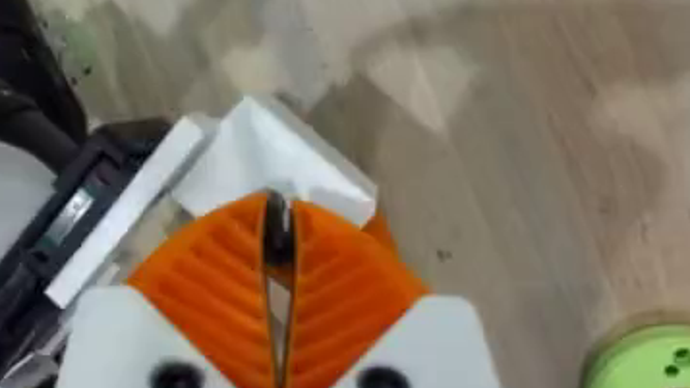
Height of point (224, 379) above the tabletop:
28.7cm
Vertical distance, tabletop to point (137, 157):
18.2cm
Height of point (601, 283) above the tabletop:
0.0cm
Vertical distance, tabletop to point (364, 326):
26.9cm
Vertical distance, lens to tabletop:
36.7cm
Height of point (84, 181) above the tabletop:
18.7cm
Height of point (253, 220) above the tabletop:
24.6cm
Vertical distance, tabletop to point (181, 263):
26.3cm
